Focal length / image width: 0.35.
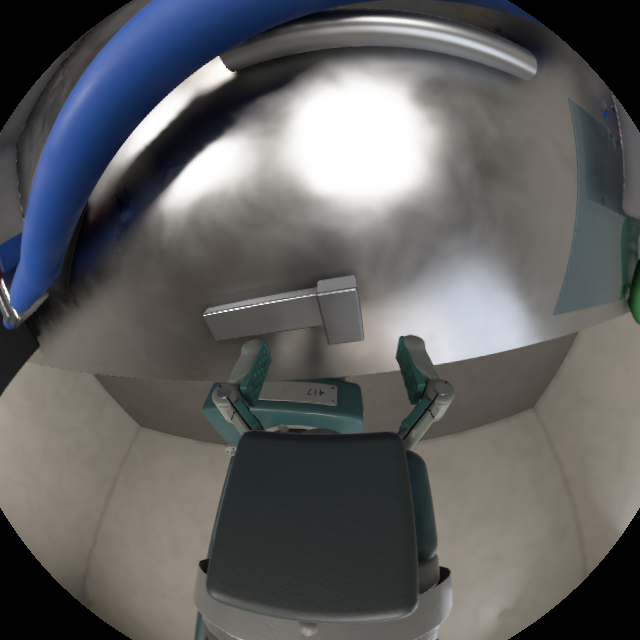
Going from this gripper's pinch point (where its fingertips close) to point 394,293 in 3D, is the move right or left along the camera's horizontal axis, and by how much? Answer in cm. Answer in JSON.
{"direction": "right", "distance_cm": 5.3}

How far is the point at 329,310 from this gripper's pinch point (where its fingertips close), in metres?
0.04

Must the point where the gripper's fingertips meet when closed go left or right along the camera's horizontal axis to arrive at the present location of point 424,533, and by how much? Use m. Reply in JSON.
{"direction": "right", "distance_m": 0.017}

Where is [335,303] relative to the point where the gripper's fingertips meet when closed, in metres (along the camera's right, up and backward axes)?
(0.003, 0.026, -0.028)

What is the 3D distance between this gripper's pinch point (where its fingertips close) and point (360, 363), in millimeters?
105

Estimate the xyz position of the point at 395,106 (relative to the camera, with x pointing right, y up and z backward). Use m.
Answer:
(0.049, 0.139, -0.092)

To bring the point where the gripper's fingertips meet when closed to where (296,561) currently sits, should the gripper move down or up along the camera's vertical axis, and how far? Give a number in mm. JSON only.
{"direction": "down", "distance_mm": 18}

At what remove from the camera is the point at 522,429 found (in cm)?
168.6

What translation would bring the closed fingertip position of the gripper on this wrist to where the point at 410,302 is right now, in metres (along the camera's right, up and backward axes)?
(0.068, 0.030, -0.055)

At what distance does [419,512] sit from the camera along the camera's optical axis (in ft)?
0.12

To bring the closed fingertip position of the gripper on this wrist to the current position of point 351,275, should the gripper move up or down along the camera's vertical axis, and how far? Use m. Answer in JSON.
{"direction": "up", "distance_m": 0.049}

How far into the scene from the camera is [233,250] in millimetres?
157

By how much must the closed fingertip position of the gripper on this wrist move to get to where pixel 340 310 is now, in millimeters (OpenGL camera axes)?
(7, 22, -31)

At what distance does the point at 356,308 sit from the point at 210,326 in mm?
129

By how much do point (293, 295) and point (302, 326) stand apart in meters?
0.03

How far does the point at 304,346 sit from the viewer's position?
20.6 cm

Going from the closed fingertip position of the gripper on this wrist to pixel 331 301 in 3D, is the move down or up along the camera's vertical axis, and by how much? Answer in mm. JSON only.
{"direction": "up", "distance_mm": 27}

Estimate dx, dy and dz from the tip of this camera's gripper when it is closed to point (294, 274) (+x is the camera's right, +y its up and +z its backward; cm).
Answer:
(-2.6, 5.0, -4.8)

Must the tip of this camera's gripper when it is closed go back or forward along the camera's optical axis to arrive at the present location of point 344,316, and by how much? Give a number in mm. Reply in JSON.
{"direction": "forward", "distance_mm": 33}

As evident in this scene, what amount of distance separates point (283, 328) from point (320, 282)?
0.167ft
